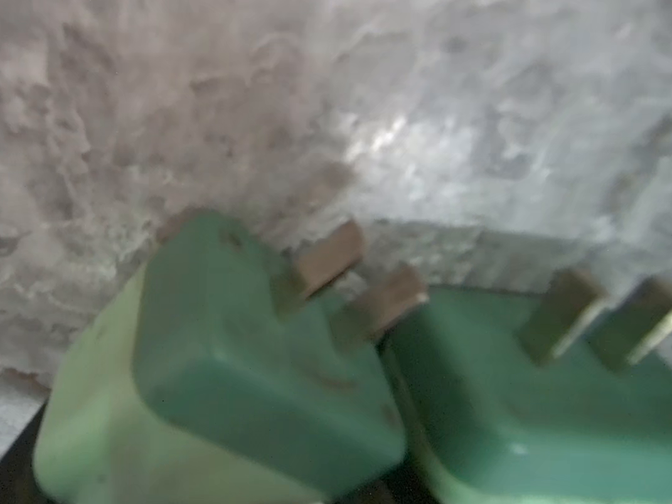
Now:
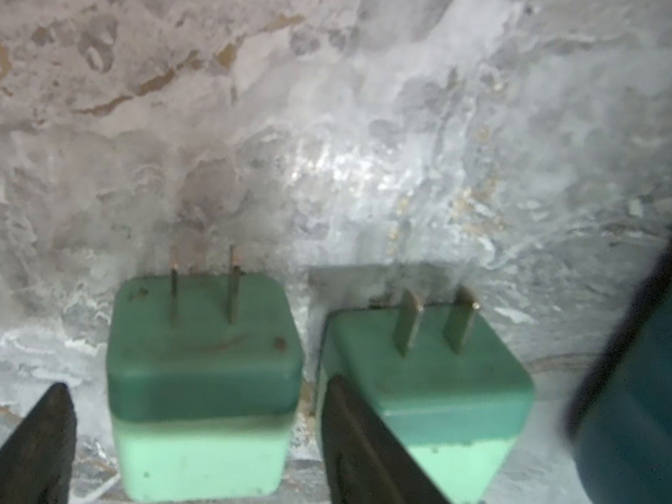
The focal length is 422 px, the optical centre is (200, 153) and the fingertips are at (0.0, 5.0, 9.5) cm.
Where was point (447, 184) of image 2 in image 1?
out of view
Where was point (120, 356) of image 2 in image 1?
[216, 328]
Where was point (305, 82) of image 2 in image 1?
out of view
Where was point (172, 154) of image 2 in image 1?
[323, 17]
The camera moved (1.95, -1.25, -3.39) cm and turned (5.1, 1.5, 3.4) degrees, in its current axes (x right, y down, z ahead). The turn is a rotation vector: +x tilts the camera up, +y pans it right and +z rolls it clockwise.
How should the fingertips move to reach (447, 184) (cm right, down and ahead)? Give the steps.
Match in image 1: out of view, so can't triangulate
Depth by eye ≈ 9.7 cm
Right of the camera = (x - centre x) · depth / focal length = (447 - 200) · 9.7 / 422 = 5.7 cm
Down from the camera = (y - centre y) · depth / focal length = (184 - 153) · 9.7 / 422 = 0.7 cm
From the fingertips = (right, down, depth) - fingertips = (5.7, 0.7, 9.7) - (0.0, 5.0, 9.5) = (5.7, -4.3, 0.2) cm
Would closing now pinch that exact spot? no
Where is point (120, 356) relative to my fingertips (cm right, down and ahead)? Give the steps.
Match in image 1: (216, 328)
Lens distortion: small
With the camera's turn undone = (216, 328) rotated by (-5.1, -1.5, -3.4) degrees = (217, 373)
Disparity in x = 217 - 120 = 97 px
Pixels from centre = 217 - 200 = 17 px
Depth = (focal length · move right - pixels from centre · move ahead) / disparity = (422 · 1.95 - 17 · (-3.39)) / 97 = (822.9 - (-57.63)) / 97 = 880.53 / 97 = 9.1 cm
Right of the camera ≈ -1.7 cm
Down from the camera ≈ 4.1 cm
From the fingertips = (right, down, depth) - fingertips = (-1.7, 4.1, 9.1) - (0.0, 5.0, 9.5) = (-1.7, -0.9, -0.4) cm
Would closing now pinch that exact spot? maybe
